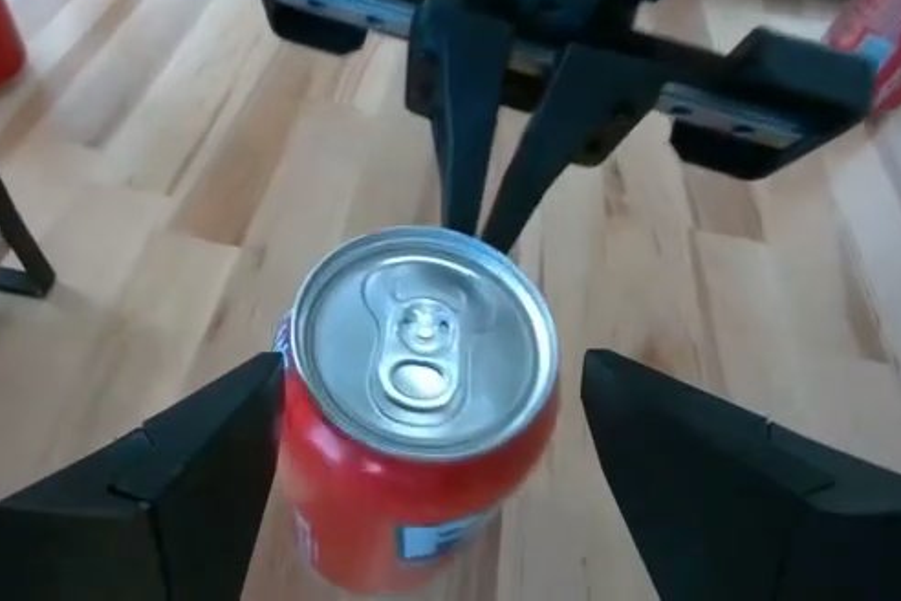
the red cola can located at (414, 341) observed depth:
11.3 cm
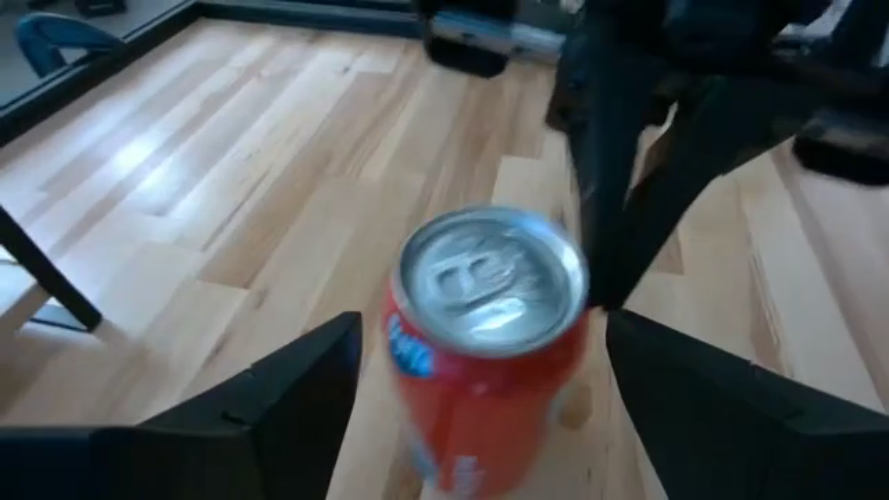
the red canned beverage located at (486, 318) observed depth:
11.9 cm
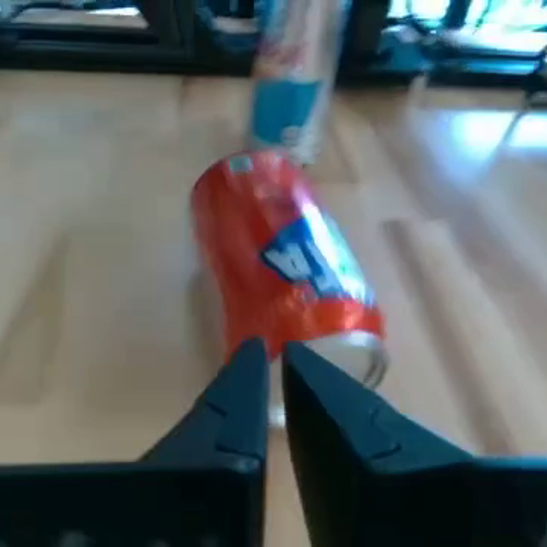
the red cola can located at (292, 286) observed depth:
17.2 cm
